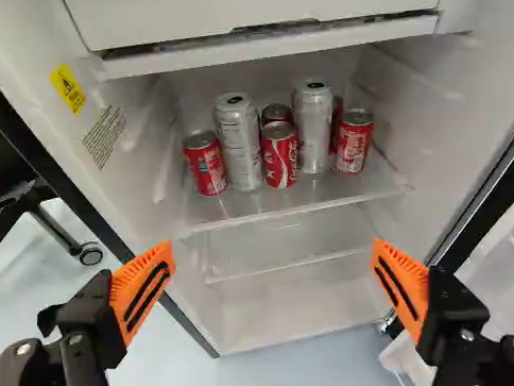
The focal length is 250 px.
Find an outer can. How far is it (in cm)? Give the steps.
Location: (205, 163)
Edge pixels: (198, 131), (211, 195)
Size in pixels = √((211 - 198)² + (195 - 131)²) = 65 px
Physical size ≈ 10.9 cm
Distance from the camera = focal length · physical size / size in pixels = 250 · 10.9 / 65 = 41.9 cm
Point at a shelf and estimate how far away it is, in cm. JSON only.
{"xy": [293, 200], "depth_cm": 42.9}
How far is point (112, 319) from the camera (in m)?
0.114
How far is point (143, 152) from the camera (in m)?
0.328
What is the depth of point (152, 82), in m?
0.389
